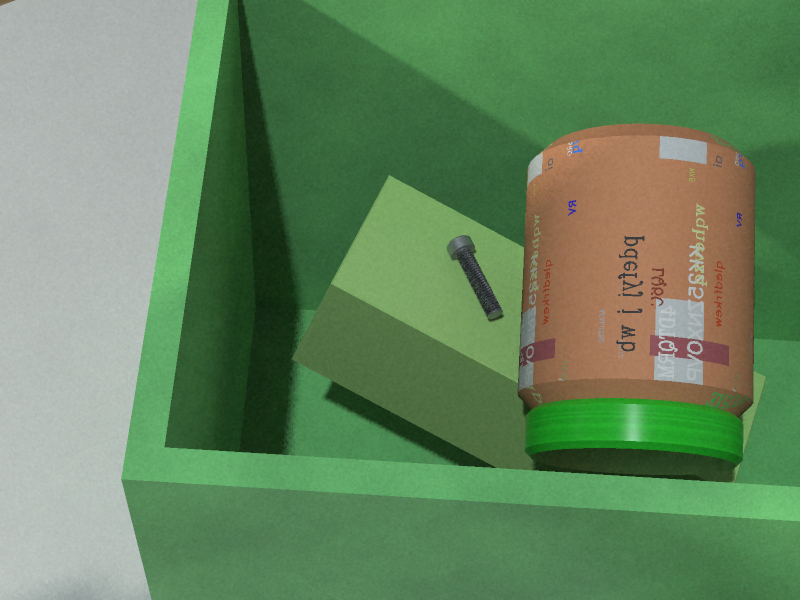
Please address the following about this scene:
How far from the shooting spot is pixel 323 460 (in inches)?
15.38

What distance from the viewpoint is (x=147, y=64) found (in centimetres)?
74.7

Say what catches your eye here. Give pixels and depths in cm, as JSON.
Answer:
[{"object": "jar", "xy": [638, 301], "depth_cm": 43.9}]

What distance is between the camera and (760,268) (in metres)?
0.626

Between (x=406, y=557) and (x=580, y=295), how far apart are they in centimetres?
9.5

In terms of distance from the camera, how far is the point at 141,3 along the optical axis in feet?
2.523

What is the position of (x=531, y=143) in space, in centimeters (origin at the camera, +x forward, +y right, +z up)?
(56.2, 5.0, 6.0)

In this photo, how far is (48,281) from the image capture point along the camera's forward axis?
0.675 meters

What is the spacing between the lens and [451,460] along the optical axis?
63.3 cm

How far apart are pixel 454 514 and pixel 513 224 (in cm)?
23.3

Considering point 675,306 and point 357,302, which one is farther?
point 357,302

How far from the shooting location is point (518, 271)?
20.67 inches

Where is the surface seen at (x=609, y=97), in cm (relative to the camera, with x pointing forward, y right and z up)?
(53.7, 7.6, 7.4)

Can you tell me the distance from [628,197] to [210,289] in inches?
5.39

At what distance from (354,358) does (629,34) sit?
149mm

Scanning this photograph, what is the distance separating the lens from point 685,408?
1.431ft

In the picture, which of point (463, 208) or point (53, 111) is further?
point (53, 111)

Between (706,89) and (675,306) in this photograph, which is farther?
(706,89)
